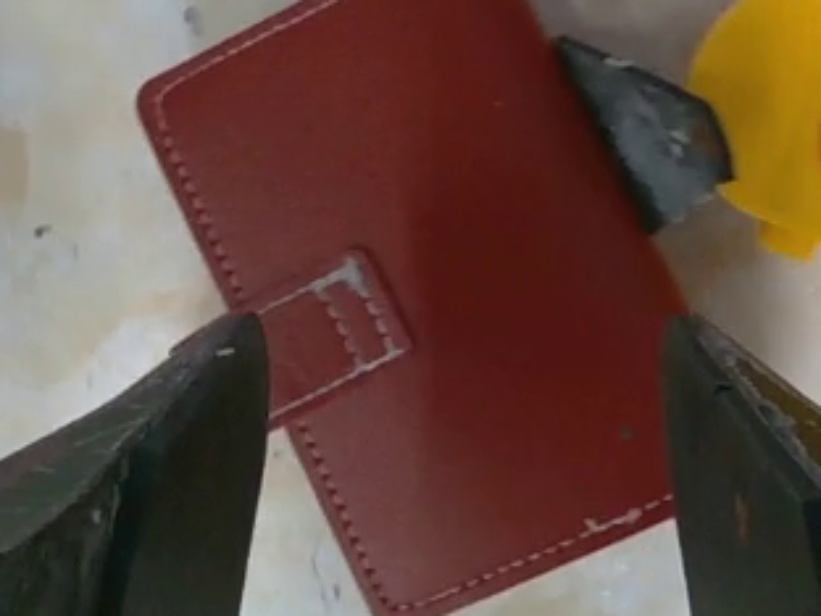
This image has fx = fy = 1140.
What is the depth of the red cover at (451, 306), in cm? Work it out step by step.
True size ≈ 10.4 cm
Edges: (304, 4), (573, 555)
Apparent size = √((573 - 304)² + (555 - 4)²) = 613 px
Depth = focal length × true size / apparent size = 1140 × 10.4 / 613 = 19.3 cm
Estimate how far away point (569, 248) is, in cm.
18.9
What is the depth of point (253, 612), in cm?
24.8
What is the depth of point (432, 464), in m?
0.193
